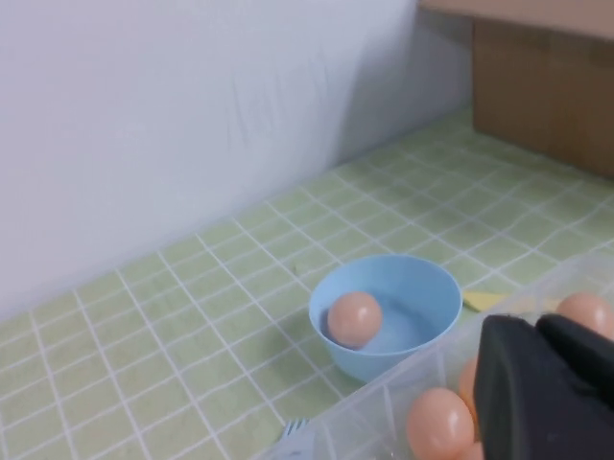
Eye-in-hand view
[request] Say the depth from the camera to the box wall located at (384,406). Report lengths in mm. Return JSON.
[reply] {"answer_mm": 381}
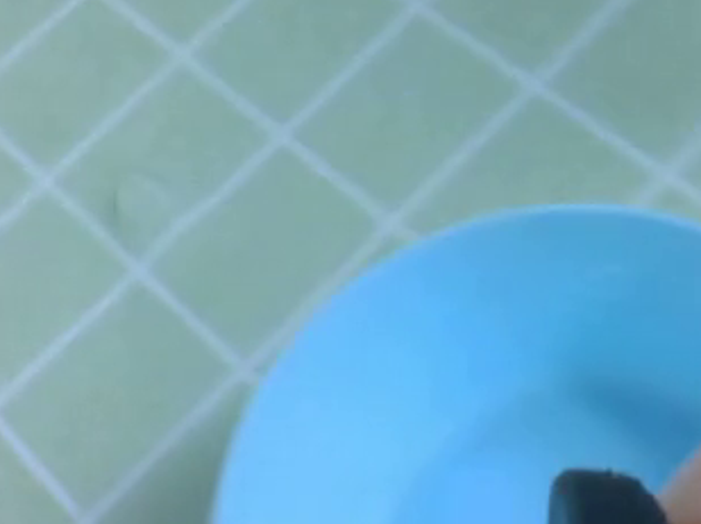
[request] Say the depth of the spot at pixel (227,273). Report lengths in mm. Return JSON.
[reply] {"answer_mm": 346}
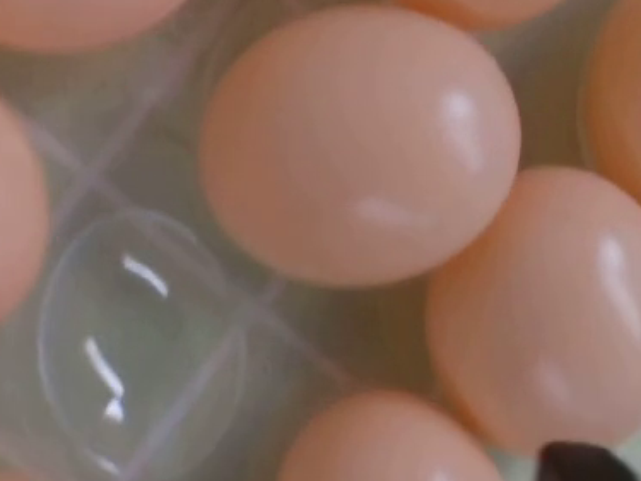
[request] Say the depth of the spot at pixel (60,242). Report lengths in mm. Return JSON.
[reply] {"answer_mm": 192}
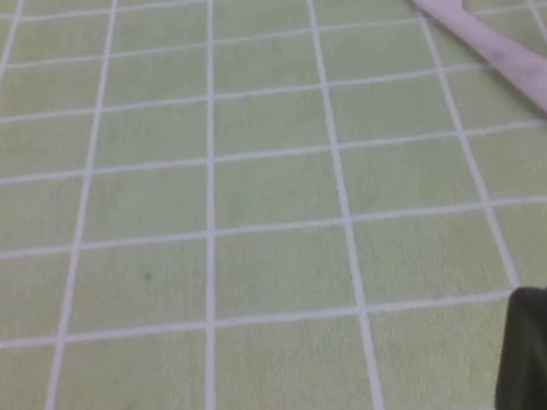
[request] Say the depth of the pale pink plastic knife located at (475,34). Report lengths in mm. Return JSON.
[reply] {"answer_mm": 370}
